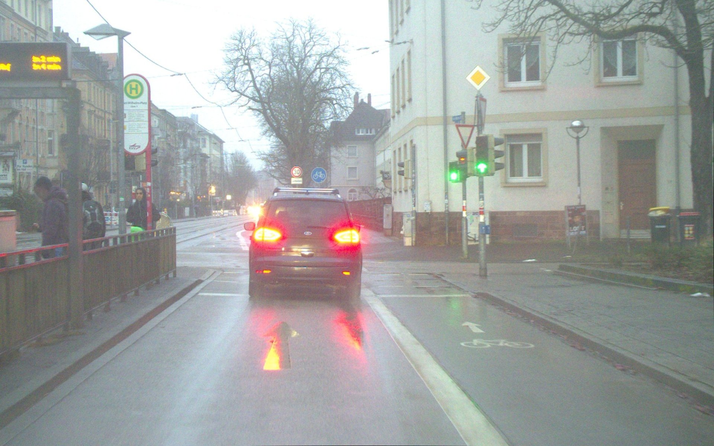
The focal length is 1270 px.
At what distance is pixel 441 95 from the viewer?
1609 inches

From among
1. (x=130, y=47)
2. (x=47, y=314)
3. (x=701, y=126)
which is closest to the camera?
(x=47, y=314)

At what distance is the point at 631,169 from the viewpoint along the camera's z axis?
1553 inches

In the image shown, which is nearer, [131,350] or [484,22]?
[131,350]

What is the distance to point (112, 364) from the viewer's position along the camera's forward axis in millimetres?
11875

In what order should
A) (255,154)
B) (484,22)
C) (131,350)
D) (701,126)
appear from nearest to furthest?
(131,350) < (701,126) < (484,22) < (255,154)

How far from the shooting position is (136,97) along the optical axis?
21985 millimetres

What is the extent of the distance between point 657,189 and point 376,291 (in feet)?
70.1

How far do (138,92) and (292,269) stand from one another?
180 inches

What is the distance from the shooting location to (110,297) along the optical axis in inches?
632

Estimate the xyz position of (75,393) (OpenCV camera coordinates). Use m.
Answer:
(-2.25, 1.40, 10.26)

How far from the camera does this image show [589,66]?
3922cm

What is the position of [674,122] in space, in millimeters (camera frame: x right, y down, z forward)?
(9570, -2843, 38093)

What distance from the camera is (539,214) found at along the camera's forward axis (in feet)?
131

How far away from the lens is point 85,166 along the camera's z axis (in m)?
14.1

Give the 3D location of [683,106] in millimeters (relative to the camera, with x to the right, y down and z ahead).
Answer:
(9795, -3327, 37955)

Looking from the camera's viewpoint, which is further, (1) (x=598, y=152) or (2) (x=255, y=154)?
(2) (x=255, y=154)

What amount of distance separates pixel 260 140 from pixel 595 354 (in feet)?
183

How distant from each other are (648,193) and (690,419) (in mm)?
31100

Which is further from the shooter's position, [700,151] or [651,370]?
[700,151]

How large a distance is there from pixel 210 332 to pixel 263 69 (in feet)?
176

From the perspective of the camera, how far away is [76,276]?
13.7 meters

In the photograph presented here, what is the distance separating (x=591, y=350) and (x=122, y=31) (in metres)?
9.18
